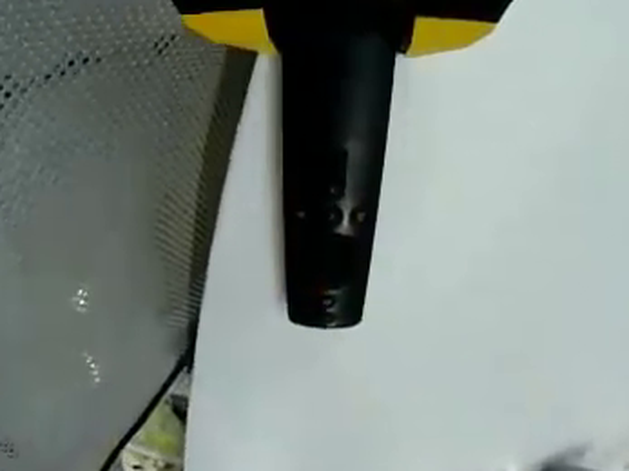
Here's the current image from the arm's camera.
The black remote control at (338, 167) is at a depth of 4.7 inches.
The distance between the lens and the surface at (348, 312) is 5.9 inches.
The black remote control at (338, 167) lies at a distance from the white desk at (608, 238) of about 6.4 inches.
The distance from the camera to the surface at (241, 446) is 12.3 inches.
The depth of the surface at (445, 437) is 11.4 inches.
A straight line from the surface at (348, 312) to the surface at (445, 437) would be 9.0 inches long.
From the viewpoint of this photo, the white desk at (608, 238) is 6.5 inches away.
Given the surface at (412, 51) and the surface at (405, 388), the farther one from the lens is the surface at (405, 388).
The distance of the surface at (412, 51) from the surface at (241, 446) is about 13.5 inches.
